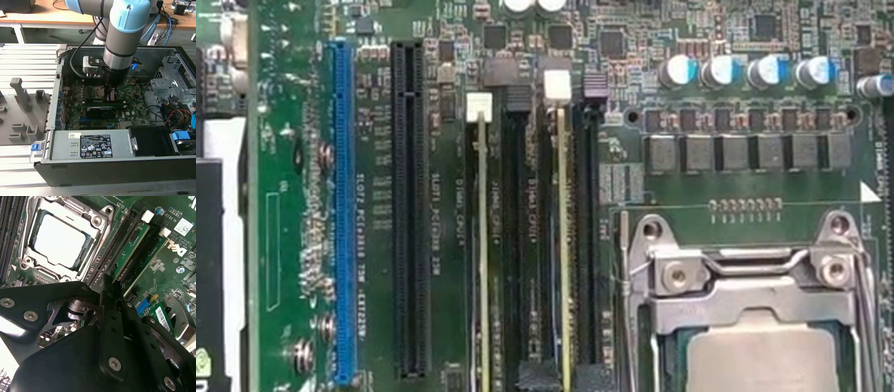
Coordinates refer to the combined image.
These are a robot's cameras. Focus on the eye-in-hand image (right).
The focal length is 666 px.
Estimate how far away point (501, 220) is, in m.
0.184
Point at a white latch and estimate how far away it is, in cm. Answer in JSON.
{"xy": [558, 83], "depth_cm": 17.0}
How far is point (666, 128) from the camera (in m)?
0.191
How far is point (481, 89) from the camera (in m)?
0.187
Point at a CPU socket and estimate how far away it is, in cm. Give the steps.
Location: (759, 364)
Endpoints: (628, 354), (879, 347)
Apparent size = sqrt((879 - 628)^2 + (354 - 347)^2) = 251 px
Real size: about 7.3 cm
Distance from the camera = focal length * real size / apparent size = 666 * 7.3 / 251 = 19.4 cm
